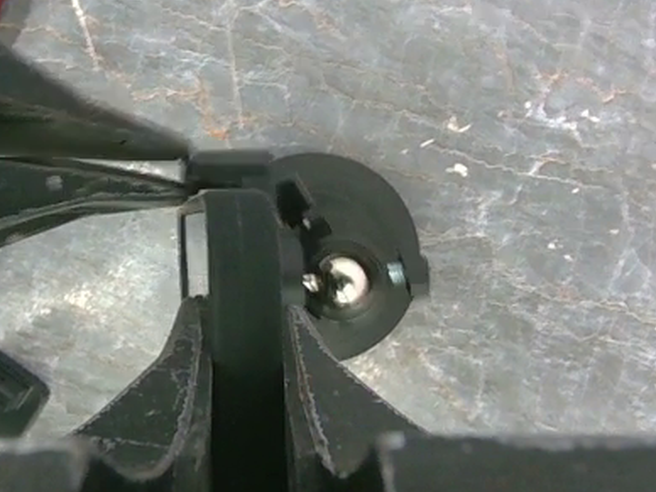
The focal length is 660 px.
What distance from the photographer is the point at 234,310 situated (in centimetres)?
10.5

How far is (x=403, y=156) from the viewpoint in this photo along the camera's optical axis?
0.37m

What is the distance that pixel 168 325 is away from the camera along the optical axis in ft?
1.19

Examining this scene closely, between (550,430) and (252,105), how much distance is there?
24.0 centimetres

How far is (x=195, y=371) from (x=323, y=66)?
291mm

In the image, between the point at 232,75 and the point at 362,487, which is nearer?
the point at 362,487

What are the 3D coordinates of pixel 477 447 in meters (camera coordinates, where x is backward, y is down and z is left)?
(-0.036, 0.011, -0.008)

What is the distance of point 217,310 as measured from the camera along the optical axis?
0.346 feet

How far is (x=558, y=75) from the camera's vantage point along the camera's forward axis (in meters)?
0.37

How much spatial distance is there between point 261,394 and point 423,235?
272 millimetres

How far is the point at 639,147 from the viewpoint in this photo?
0.37 meters

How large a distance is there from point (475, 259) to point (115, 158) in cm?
25.2

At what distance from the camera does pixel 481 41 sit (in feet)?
1.22

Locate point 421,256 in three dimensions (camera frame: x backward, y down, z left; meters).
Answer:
(-0.364, 0.005, -0.050)

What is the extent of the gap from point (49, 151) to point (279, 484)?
3.38 inches

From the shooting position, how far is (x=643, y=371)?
0.37 metres

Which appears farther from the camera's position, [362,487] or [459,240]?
[459,240]

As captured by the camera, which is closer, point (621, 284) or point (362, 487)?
point (362, 487)

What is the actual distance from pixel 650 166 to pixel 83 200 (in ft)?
1.07

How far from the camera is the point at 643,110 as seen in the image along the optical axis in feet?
1.23

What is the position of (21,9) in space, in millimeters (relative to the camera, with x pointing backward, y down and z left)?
(-358, -136, 175)

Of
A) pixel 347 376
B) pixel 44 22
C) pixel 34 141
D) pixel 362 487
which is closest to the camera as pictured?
pixel 362 487

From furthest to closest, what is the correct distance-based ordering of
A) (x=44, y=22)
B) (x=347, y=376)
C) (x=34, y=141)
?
(x=44, y=22) → (x=34, y=141) → (x=347, y=376)
